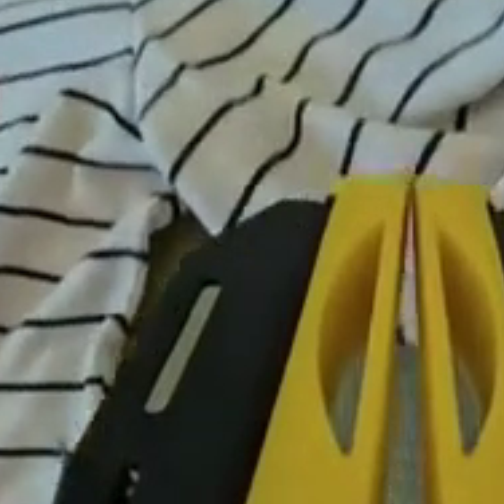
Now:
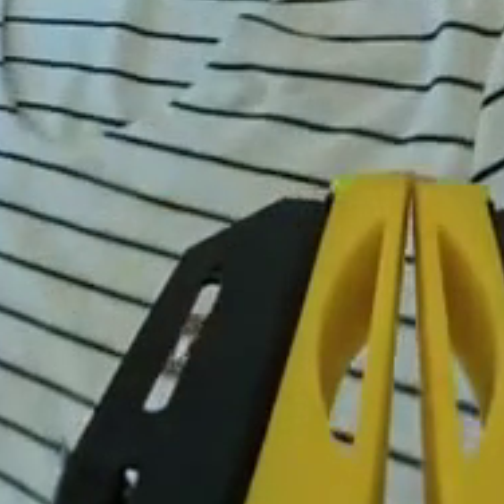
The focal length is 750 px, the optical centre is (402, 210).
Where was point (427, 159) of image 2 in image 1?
out of view
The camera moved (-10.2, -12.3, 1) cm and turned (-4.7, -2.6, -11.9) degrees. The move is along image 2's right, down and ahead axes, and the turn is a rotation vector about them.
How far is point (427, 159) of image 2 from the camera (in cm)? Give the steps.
In image 1: out of view, so can't triangulate
Estimated depth ~ 28.0 cm
